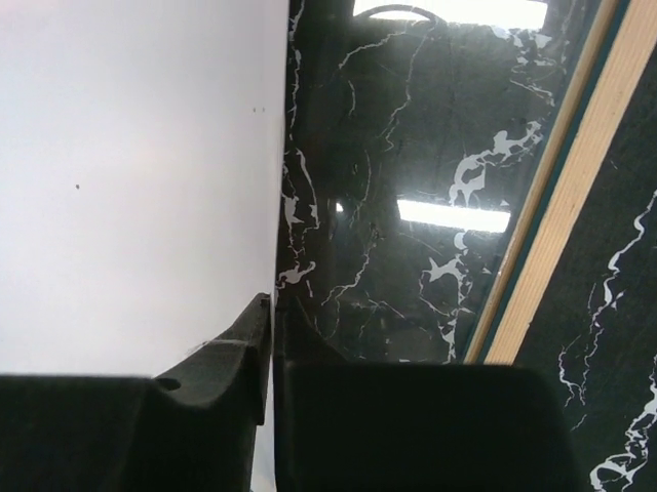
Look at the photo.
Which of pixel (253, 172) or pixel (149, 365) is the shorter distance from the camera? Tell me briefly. The closer one is pixel (253, 172).
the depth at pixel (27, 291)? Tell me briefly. 10.4 inches, roughly.
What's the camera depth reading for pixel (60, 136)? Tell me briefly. Somewhere near 8.8 inches.
